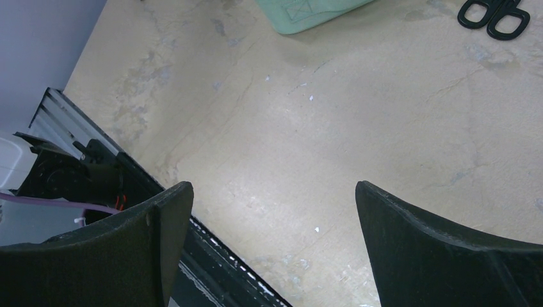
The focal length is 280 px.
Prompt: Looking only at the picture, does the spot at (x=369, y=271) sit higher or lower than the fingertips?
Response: Lower.

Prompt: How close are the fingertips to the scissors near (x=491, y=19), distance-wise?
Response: About 12.2 inches.

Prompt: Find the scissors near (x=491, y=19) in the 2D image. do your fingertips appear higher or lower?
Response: Lower.

